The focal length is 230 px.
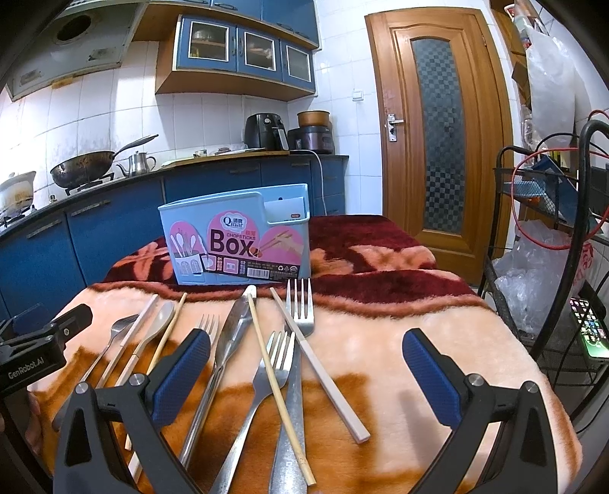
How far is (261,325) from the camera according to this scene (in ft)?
0.649

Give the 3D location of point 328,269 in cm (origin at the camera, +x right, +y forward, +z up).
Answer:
(3.2, 32.0, -0.8)

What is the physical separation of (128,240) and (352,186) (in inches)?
56.06

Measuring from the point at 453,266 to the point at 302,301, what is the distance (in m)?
1.396

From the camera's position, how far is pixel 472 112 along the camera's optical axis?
85.4cm

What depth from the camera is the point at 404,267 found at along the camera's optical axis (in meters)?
0.306

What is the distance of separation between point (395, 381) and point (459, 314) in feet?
0.345

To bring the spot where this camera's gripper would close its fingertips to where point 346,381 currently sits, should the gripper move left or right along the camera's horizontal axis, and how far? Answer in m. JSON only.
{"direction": "right", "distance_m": 0.026}

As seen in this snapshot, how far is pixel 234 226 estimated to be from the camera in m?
0.248

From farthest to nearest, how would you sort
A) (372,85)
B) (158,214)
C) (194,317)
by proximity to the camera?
(372,85), (158,214), (194,317)

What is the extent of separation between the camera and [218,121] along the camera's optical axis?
1.222 metres

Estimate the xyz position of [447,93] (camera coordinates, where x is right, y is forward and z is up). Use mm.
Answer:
(822, 885, 988)

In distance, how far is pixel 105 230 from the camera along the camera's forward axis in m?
0.548

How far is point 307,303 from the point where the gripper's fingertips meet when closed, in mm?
95

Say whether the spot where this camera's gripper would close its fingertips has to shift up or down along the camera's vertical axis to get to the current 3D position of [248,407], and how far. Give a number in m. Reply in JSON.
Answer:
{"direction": "down", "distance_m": 0.052}

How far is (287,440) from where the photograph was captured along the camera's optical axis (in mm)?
99

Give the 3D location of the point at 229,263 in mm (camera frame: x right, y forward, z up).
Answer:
(-89, 266, 0)

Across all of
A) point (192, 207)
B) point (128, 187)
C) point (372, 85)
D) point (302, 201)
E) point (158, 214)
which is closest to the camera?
point (192, 207)

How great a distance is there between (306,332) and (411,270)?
0.527 ft

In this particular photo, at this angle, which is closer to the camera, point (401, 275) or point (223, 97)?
point (401, 275)

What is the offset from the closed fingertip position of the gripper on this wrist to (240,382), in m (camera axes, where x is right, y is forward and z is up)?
(-0.045, 0.012, -0.045)

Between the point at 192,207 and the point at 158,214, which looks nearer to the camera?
the point at 192,207

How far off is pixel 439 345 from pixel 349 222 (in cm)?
37.6

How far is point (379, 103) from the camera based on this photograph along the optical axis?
115.6 cm

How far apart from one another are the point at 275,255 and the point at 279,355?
129mm

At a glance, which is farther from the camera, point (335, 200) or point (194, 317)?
point (335, 200)

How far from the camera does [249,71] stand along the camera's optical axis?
0.961 metres
